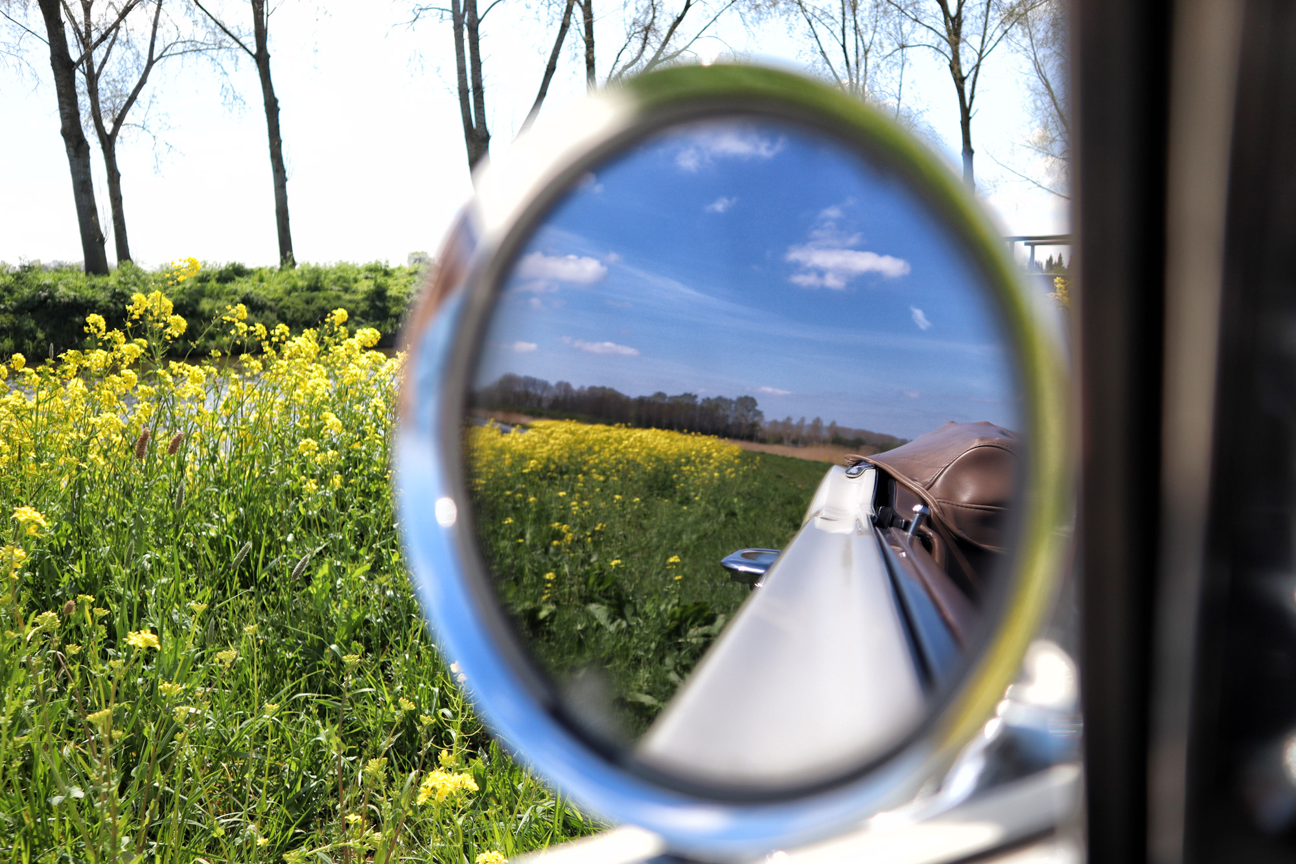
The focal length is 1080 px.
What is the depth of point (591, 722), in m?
0.183
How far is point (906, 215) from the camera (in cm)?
17.1
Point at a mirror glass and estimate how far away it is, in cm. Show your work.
Pixel: (744, 454)
Edges: (739, 117), (754, 786)
Span in the image = √((754 - 739)² + (786 - 117)²) = 669 px
Actual span ≈ 11.2 cm
Depth = focal length × actual span / span in the image = 1080 × 11.2 / 669 = 18.1 cm
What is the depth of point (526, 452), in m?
0.191
